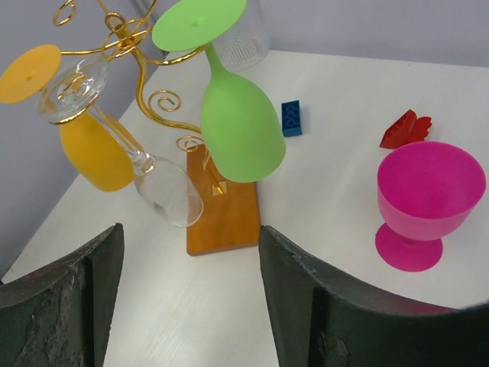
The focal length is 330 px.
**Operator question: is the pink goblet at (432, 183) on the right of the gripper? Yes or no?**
Yes.

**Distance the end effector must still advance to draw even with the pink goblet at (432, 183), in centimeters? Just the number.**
13.6

